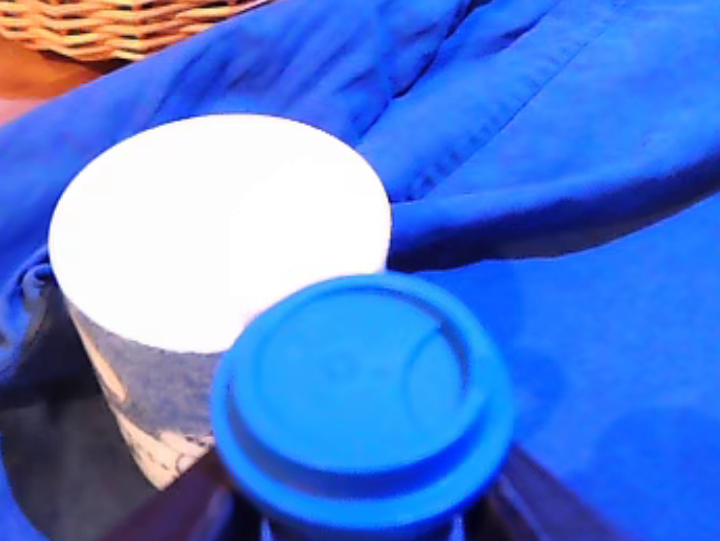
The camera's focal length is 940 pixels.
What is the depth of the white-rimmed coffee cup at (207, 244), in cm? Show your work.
Real size: about 8.6 cm
Endpoints: (92, 364), (319, 129)
Size in pixels = sqrt((319 - 92)^2 + (364 - 129)^2) = 327 px
Distance = focal length * real size / size in pixels = 940 * 8.6 / 327 = 24.7 cm
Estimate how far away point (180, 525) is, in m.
0.10
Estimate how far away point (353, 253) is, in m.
0.22
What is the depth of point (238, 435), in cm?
10.4
